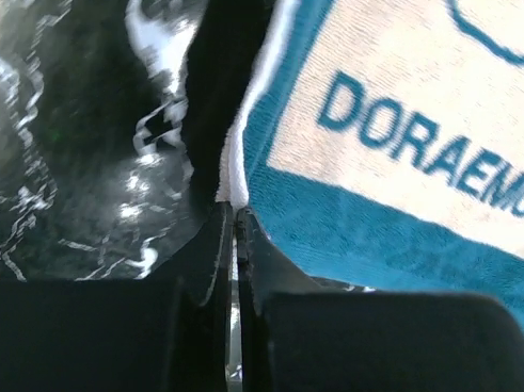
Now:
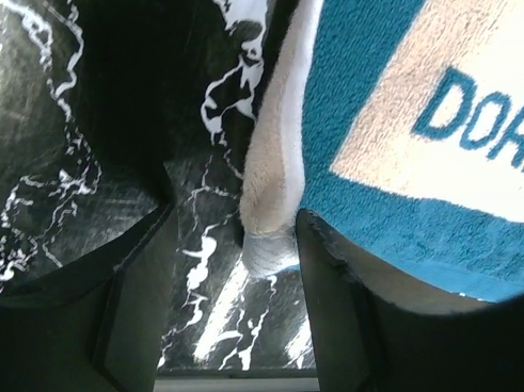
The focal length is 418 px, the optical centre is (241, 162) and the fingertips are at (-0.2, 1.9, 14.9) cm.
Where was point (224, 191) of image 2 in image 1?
[159, 207]
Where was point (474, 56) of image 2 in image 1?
[358, 64]
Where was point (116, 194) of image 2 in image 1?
[68, 208]
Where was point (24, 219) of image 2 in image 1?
out of view
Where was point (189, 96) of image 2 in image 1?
[125, 128]
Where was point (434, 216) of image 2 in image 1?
[353, 208]
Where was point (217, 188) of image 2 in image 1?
[153, 204]
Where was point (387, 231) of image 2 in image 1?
[314, 220]
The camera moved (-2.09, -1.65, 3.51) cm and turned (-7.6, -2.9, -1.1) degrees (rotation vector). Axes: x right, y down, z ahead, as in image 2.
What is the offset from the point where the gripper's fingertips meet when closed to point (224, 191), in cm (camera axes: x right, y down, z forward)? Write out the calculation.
In image 1: (159, 207)
Lens distortion: small
Without the rotation = (159, 207) rotated by (7.6, 2.9, 1.1) degrees = (181, 150)
Parallax in x = 181 - 224 = -43 px
Pixels from centre = 181 - 241 = -60 px
Depth = (focal length · move right - pixels from centre · move ahead) / parallax = (418 · (-2.09) - (-60) · 3.51) / (-43) = (-873.62 - (-210.6)) / (-43) = -663.02 / (-43) = 15.4 cm
Right of the camera = (x - centre x) · depth / focal length = (224 - 241) · 15.4 / 418 = -0.6 cm
Down from the camera = (y - centre y) · depth / focal length = (191 - 162) · 15.4 / 418 = 1.1 cm
Offset = (right, down, depth) - fingertips = (-0.6, 1.1, 15.4) - (-0.2, 1.9, 14.9) = (-0.4, -0.8, 0.5) cm
Would closing now pinch that exact spot? maybe
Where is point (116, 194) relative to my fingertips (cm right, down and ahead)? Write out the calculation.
In image 1: (68, 208)
Lens distortion: small
Without the rotation = (68, 208) rotated by (7.6, 2.9, 1.1) degrees = (93, 149)
Parallax in y = 149 - 194 = -45 px
Pixels from centre = 149 - 162 = -13 px
Depth = (focal length · move down - pixels from centre · move ahead) / parallax = (418 · (-1.65) - (-13) · 3.51) / (-45) = (-689.7 - (-45.63)) / (-45) = -644.07 / (-45) = 14.3 cm
Right of the camera = (x - centre x) · depth / focal length = (116 - 241) · 14.3 / 418 = -4.3 cm
Down from the camera = (y - centre y) · depth / focal length = (194 - 162) · 14.3 / 418 = 1.1 cm
Offset = (right, down, depth) - fingertips = (-4.3, 1.1, 14.3) - (-0.2, 1.9, 14.9) = (-4.1, -0.8, -0.6) cm
Would closing now pinch that exact spot? maybe
